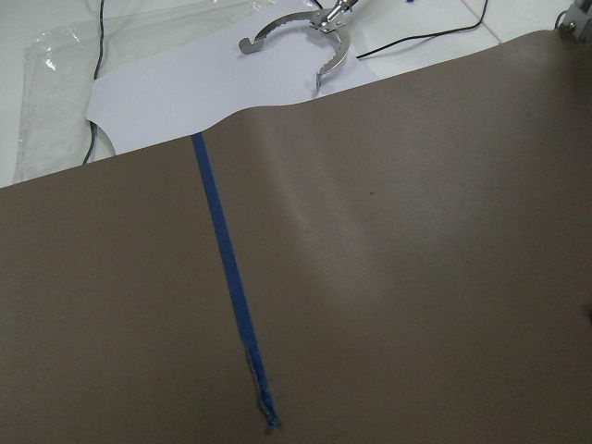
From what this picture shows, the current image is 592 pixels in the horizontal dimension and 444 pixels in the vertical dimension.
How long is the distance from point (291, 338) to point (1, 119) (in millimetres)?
524

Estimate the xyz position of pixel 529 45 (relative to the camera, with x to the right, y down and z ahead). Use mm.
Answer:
(224, -172, 411)

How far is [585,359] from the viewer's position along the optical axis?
26.5cm

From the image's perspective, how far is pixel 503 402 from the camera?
10.09 inches

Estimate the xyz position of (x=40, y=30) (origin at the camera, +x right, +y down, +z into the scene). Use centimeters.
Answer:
(-39.7, -30.2, 66.3)

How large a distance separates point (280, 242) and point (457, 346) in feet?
0.458

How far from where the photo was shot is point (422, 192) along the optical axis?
0.336m

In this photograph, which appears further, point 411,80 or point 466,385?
point 411,80

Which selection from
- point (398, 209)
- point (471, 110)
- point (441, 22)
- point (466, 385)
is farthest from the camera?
point (441, 22)

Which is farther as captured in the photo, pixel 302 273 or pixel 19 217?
pixel 19 217

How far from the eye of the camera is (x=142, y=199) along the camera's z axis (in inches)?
13.82

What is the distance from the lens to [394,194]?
33.8 centimetres

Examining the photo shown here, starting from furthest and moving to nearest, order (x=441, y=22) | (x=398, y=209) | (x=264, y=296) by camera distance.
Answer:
1. (x=441, y=22)
2. (x=398, y=209)
3. (x=264, y=296)

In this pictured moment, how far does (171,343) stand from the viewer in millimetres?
289

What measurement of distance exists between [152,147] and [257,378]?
22.2cm

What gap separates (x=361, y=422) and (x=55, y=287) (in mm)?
235

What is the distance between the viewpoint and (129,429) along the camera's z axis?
264 millimetres

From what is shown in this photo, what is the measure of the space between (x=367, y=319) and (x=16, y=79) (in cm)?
60.9

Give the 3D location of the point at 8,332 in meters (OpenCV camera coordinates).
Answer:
(-0.202, 0.076, 0.301)

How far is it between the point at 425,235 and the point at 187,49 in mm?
457

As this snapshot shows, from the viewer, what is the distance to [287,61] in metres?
0.575

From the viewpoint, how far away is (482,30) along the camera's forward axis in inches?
23.27

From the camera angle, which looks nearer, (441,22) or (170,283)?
(170,283)
